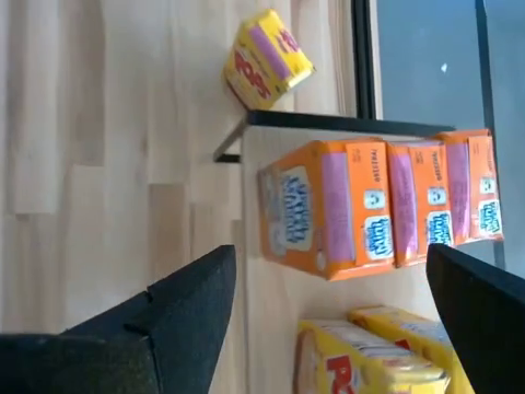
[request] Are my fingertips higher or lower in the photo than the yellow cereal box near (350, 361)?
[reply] Higher.
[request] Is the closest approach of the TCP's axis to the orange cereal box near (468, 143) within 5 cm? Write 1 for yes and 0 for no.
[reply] 0
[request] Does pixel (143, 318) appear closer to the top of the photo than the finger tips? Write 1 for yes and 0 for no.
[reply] 0.
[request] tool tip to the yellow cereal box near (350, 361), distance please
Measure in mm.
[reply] Around 144 mm.
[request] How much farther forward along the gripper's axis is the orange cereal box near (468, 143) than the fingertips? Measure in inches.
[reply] Around 4.7 in.
